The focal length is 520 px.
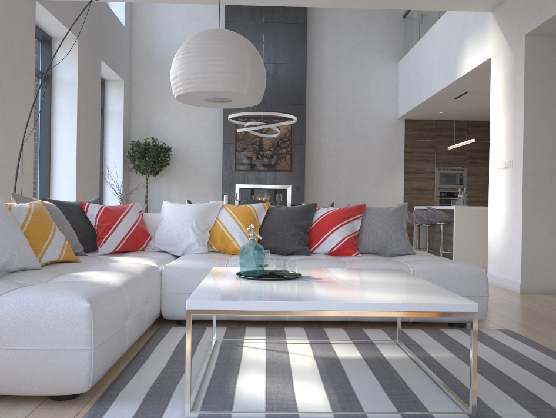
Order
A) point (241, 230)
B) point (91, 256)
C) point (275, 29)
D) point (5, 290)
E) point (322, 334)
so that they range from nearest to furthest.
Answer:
point (5, 290)
point (322, 334)
point (91, 256)
point (241, 230)
point (275, 29)

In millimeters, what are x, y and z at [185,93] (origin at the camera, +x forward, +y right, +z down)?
(3112, -553, -686)

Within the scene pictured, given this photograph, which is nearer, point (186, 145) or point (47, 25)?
point (47, 25)

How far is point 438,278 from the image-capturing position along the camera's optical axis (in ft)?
11.2

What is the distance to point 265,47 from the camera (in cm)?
944

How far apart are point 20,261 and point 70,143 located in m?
4.60

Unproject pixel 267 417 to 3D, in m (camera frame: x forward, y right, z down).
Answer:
(1.93, -0.04, 0.77)

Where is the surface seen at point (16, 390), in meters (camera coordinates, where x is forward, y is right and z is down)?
(2.03, -1.02, 0.71)

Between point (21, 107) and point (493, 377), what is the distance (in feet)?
16.4

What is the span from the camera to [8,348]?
2.01 metres

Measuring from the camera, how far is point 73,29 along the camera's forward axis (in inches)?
267

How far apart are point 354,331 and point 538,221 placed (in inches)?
108

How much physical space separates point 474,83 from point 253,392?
604 centimetres

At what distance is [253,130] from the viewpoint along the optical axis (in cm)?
777

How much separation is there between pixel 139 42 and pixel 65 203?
21.6ft

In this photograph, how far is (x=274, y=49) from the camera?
9.44m

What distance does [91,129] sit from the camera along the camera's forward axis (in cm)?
755

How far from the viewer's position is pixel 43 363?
2.01 metres

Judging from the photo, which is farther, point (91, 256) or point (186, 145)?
point (186, 145)

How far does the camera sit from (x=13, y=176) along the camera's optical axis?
5.21 metres

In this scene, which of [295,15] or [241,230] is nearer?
[241,230]

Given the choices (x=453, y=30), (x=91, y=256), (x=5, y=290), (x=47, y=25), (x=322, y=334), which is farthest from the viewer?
(x=453, y=30)

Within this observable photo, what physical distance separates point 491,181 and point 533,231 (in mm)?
859
